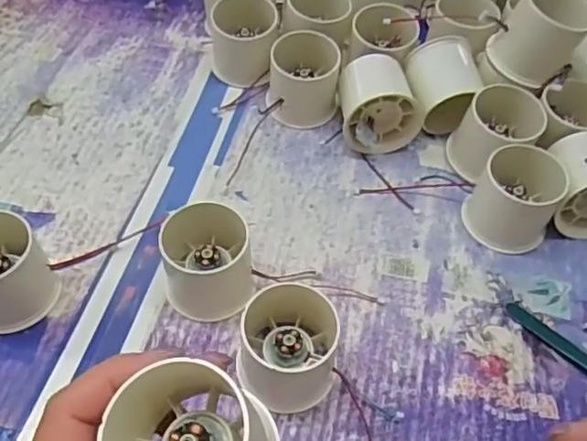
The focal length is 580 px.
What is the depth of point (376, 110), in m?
0.407
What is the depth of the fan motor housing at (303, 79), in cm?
44.1
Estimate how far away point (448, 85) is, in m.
0.409
